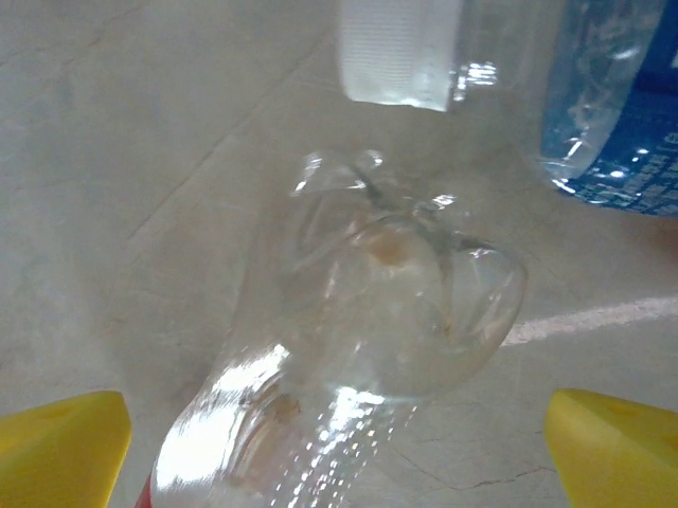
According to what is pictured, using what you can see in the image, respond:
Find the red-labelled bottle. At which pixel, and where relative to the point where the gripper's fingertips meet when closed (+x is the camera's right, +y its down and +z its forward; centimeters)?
(391, 318), offset (1.8, -1.5, 4.0)

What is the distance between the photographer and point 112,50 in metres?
0.127

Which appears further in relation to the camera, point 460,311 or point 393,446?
point 393,446

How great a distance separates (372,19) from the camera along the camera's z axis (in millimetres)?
68

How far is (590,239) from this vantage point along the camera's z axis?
0.384ft

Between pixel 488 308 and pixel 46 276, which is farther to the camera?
pixel 46 276

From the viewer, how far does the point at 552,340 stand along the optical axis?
13.2cm

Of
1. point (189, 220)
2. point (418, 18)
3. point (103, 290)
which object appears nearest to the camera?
point (418, 18)

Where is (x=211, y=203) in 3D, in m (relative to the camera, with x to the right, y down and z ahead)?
(-0.041, -0.017, 0.140)

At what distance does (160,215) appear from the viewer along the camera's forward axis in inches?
5.76

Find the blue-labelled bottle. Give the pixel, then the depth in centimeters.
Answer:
(620, 116), 5.5 centimeters

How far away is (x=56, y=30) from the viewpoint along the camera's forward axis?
128 mm

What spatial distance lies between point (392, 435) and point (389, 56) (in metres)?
0.140

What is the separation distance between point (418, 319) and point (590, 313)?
52mm

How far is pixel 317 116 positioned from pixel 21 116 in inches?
4.19

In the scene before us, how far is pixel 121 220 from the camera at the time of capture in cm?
15.1

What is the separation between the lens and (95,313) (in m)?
0.173

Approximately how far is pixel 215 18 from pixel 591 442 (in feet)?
0.450

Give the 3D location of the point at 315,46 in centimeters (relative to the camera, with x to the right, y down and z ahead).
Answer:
(-0.5, -5.7, 11.3)
